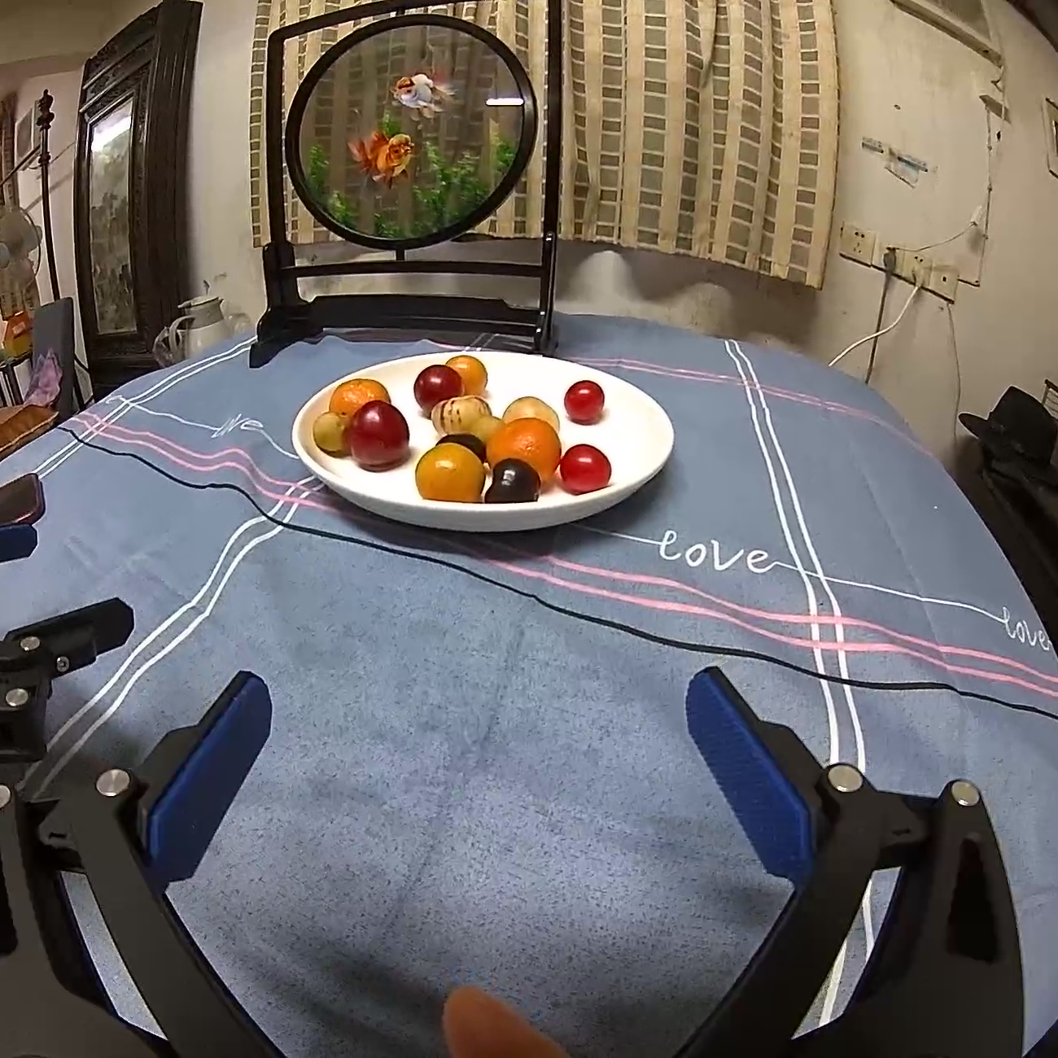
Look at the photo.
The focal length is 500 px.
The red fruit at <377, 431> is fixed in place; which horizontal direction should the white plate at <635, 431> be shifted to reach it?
Left

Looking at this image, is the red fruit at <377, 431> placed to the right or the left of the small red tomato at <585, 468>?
Left

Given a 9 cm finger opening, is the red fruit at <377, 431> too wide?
No

